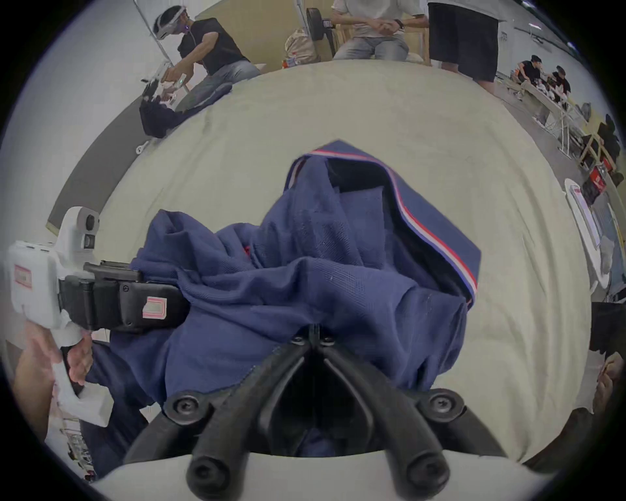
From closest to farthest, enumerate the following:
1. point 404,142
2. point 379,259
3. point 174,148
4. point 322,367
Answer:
point 322,367 < point 379,259 < point 404,142 < point 174,148

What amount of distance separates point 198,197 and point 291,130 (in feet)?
0.618

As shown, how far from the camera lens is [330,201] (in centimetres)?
11.7

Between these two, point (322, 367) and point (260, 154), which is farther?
point (260, 154)

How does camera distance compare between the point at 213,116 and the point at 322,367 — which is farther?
the point at 213,116

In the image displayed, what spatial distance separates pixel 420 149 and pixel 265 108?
1.202 ft

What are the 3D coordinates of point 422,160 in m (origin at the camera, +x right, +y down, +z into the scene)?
(0.134, -0.111, 0.186)

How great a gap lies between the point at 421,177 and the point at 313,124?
197mm

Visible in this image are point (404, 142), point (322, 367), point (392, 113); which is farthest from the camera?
point (392, 113)

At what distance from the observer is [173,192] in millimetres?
289

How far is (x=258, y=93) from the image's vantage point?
0.454 metres

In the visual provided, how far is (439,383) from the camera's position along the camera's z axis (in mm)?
98

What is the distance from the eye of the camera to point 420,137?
0.203 metres

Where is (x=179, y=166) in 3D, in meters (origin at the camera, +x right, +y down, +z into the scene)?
(-0.324, -0.205, 0.343)

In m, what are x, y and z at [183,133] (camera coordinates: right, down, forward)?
(-0.495, -0.450, 0.502)

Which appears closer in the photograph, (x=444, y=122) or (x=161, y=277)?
(x=161, y=277)

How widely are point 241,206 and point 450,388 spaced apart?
284mm

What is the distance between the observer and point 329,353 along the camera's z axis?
75 millimetres

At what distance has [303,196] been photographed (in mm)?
124

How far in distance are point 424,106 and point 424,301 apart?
37.1cm

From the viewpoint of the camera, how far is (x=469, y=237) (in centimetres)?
13.7

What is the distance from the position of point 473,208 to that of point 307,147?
225 mm

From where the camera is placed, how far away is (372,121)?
238mm
